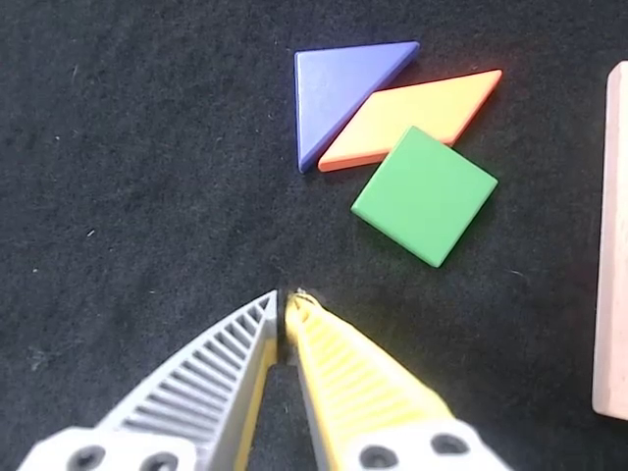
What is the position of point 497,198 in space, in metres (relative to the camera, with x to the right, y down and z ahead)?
(0.069, -0.011, 0.158)

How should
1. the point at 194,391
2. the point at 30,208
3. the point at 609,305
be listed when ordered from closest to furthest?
1. the point at 194,391
2. the point at 609,305
3. the point at 30,208

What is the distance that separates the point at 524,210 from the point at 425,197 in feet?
0.125

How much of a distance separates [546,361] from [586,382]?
1.3cm

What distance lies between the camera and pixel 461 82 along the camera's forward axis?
0.526ft

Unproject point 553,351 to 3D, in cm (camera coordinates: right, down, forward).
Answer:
(8.1, 3.9, 14.5)

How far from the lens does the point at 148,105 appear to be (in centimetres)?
17.8

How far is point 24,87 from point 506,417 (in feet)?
0.722

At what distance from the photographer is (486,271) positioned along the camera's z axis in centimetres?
15.2

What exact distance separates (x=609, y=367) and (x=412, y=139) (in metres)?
0.093

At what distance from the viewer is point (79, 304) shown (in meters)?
0.163

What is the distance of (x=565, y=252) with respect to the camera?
151mm

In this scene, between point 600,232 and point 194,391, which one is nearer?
point 194,391

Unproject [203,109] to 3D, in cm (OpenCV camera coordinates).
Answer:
(-3.9, -4.7, 17.5)

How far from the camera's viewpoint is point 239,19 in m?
0.184

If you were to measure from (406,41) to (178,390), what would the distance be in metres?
0.150

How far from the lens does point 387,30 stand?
0.176 m

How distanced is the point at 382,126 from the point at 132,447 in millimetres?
125

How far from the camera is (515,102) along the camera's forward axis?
16.5cm

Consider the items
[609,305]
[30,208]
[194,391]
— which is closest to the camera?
[194,391]

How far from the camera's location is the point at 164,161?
172mm

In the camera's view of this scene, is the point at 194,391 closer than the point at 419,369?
Yes
